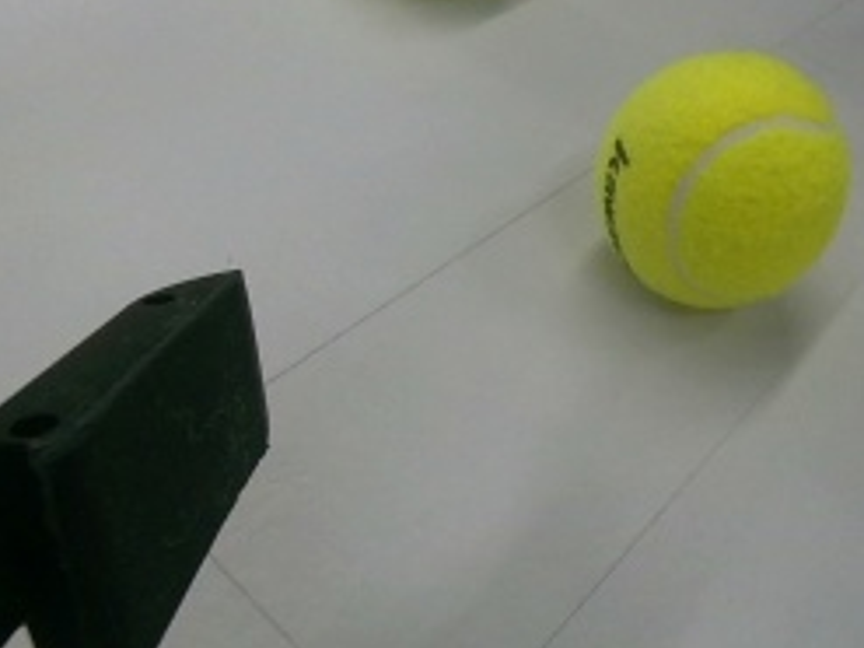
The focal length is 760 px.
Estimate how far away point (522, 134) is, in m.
0.266
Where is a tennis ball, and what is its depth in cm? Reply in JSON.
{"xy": [722, 155], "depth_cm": 17.5}
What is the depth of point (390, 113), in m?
0.263
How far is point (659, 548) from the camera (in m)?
0.170
